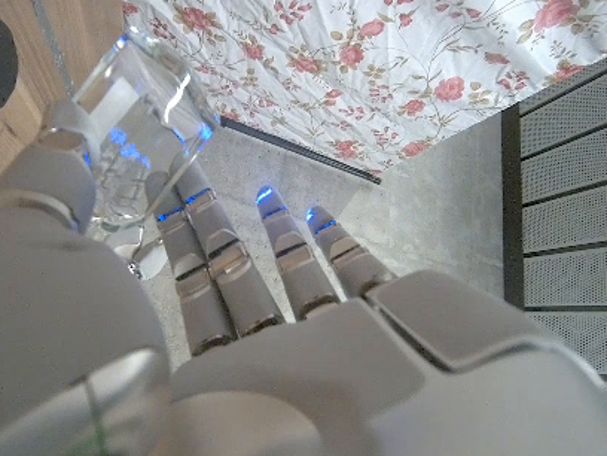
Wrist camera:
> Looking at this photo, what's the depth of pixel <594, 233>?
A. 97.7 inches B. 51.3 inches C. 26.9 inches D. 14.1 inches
B. 51.3 inches
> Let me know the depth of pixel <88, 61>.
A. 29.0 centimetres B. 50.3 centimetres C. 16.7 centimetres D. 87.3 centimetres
B. 50.3 centimetres
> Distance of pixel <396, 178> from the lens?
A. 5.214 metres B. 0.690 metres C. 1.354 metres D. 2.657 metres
C. 1.354 metres
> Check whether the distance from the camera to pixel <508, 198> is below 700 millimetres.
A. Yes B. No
B. No
